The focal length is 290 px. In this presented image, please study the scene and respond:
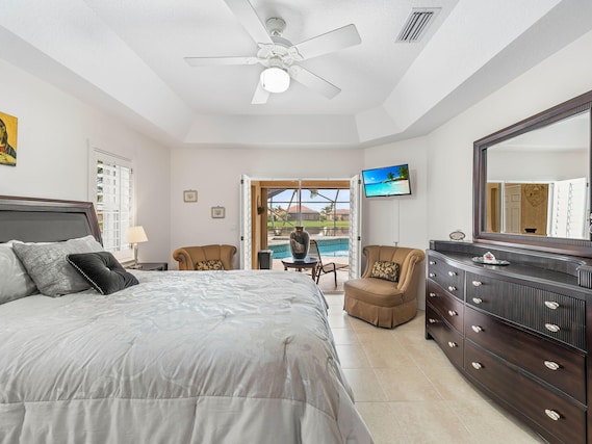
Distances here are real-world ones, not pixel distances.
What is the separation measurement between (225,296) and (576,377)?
6.45 ft

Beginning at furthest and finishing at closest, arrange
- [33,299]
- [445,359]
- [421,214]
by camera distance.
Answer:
1. [421,214]
2. [445,359]
3. [33,299]

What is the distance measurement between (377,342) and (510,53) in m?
2.83

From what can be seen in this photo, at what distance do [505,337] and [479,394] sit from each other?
0.63 m

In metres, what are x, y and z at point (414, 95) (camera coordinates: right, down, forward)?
(1.35, -1.44, 3.28)

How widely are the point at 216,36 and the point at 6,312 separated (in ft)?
7.94

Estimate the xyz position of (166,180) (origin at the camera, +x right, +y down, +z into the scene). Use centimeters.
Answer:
(-214, -69, 501)

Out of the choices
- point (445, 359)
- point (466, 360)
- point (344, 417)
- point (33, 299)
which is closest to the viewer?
point (344, 417)

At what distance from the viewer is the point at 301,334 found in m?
1.28

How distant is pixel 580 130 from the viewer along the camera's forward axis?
1866mm

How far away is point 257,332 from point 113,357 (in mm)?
543

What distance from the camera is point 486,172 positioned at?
2875mm

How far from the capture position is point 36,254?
6.56 feet

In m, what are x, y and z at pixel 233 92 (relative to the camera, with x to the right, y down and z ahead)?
(-0.76, -1.60, 3.66)

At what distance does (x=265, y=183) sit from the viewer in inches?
262

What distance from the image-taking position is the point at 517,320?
1810 millimetres

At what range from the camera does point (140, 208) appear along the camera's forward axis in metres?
4.26

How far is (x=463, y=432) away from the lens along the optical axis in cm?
181

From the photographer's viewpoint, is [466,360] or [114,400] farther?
[466,360]

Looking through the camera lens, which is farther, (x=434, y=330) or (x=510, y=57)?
(x=434, y=330)

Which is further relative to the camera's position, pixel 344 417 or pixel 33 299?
pixel 33 299

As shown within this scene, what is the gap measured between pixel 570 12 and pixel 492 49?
1.55 ft

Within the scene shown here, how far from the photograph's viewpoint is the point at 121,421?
1095 mm
